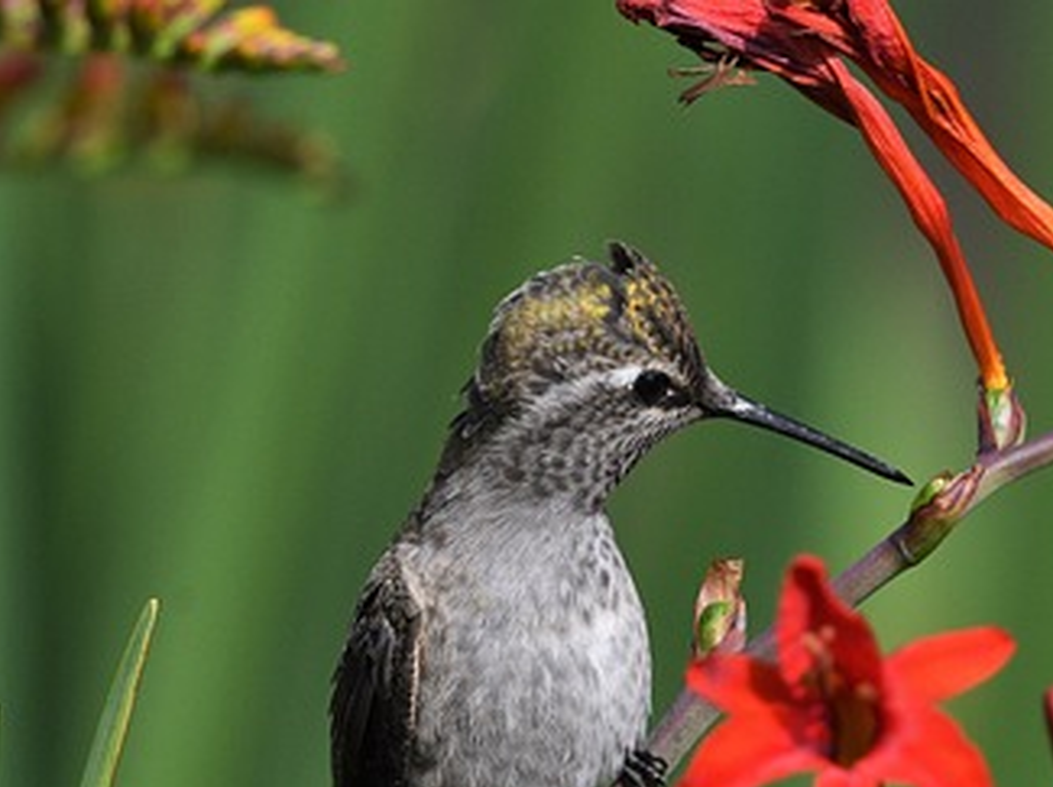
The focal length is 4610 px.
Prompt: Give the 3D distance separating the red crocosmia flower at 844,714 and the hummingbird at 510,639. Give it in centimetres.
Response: Approx. 14 centimetres.

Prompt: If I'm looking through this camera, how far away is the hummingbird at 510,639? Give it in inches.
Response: Approx. 22 inches.

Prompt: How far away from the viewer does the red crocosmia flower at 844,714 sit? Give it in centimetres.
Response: Approx. 42 centimetres.

